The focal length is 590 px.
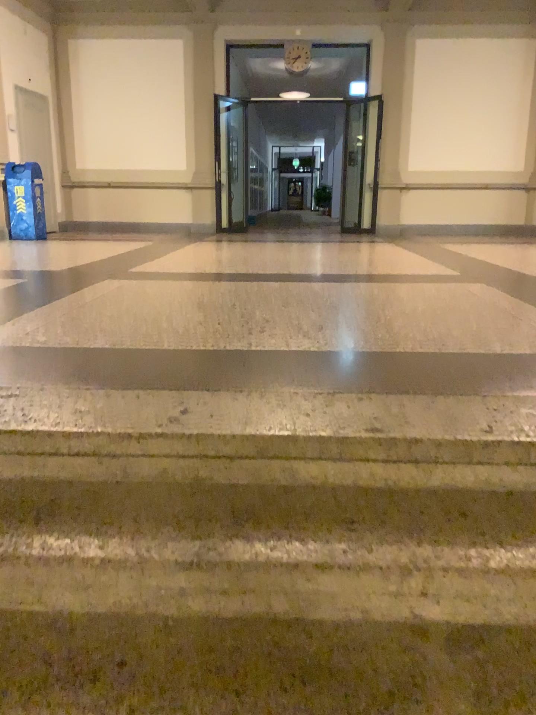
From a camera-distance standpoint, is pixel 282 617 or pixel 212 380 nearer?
pixel 282 617

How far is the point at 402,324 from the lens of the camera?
9.34ft

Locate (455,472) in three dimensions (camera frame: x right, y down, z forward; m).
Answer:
(0.49, 0.32, 1.56)

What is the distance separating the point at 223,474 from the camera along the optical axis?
160 cm

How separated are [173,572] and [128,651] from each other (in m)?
0.17

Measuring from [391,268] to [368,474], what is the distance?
3233mm

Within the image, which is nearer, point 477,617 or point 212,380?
point 477,617

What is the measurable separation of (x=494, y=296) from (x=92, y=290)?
8.32 ft

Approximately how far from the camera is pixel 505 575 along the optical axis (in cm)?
128

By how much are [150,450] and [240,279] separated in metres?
2.61

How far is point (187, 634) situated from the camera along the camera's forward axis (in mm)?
1273

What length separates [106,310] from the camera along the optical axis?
314cm

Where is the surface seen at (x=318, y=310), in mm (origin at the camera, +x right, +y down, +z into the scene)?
(270, -208, 3123)

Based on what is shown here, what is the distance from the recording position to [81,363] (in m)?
2.15

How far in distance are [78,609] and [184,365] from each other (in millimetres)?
980

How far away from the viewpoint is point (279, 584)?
4.34ft

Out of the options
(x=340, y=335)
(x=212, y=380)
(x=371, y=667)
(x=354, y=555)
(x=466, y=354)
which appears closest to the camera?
(x=371, y=667)

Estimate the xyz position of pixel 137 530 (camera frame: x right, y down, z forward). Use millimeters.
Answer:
(-307, 427, 1399)

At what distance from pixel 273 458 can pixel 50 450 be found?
1.98 feet

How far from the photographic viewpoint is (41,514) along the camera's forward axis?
1491mm

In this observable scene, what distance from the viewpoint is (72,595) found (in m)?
1.33

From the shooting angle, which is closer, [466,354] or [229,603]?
[229,603]

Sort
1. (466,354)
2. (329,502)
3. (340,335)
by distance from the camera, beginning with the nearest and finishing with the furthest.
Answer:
(329,502) → (466,354) → (340,335)
